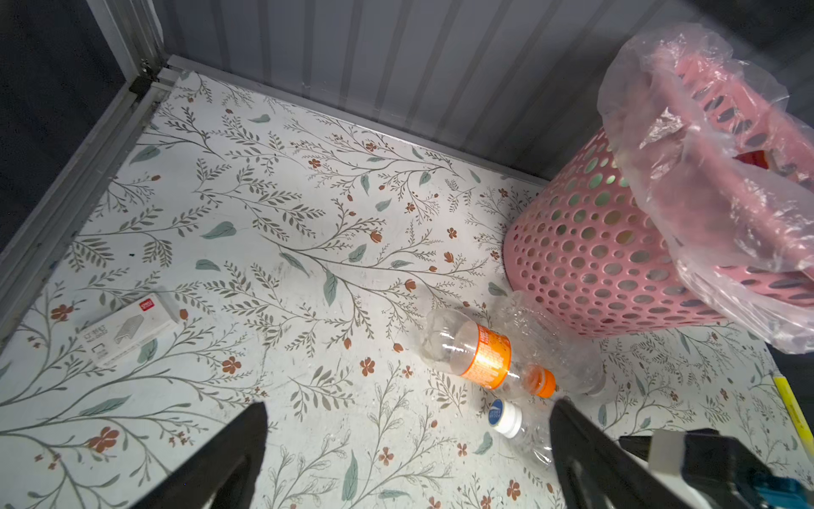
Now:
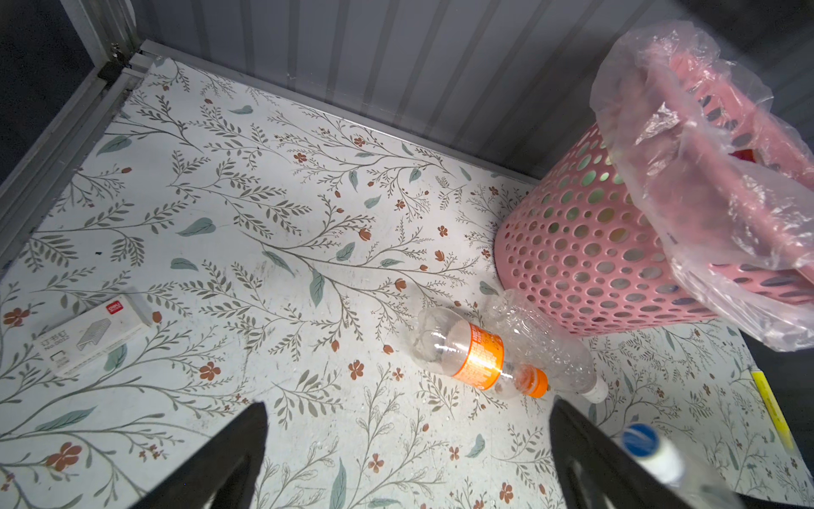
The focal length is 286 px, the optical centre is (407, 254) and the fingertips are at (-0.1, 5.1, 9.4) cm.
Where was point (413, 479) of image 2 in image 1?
[421, 473]
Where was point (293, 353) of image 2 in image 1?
[308, 350]
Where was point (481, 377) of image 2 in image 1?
[488, 376]
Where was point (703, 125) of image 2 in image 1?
[706, 129]
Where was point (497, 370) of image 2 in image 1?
[504, 370]
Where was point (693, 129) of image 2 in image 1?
[697, 133]
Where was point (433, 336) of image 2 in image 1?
[441, 336]
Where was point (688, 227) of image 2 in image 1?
[693, 230]
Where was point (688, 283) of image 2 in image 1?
[694, 285]
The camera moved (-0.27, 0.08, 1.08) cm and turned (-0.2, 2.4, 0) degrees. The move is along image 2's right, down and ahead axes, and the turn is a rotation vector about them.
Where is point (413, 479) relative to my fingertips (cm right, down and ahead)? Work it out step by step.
Match in image 1: (421, 473)
Lens distortion: small
Corrected for the turn = (421, 473) rotated by (0.2, -2.4, 0) degrees = (409, 471)
Parallax in y = 471 - 479 = -8 px, too small to triangulate
Depth by eye: about 27.0 cm
Right of the camera: about 0.5 cm
Down from the camera: about 19.9 cm
From the fingertips = (right, down, depth) - fingertips = (0.5, 19.9, 27.0) - (-0.1, 5.1, 9.4) = (0.6, 14.8, 17.6) cm
Is that point where the fingertips would close? no
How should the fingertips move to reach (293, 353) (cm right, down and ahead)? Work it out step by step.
Match in image 1: (308, 350)
Lens distortion: small
Corrected for the turn = (308, 350) rotated by (0.2, -2.4, 0) degrees = (295, 350)
Parallax in y = 350 - 353 = -3 px, too small to triangulate
Depth by eye: about 27.6 cm
Right of the camera: about -11.0 cm
Down from the camera: about 9.0 cm
From the fingertips = (right, down, depth) - fingertips = (-11.0, 9.0, 27.6) - (-0.1, 5.1, 9.4) = (-10.9, 3.9, 18.2) cm
Is that point where the fingertips would close? no
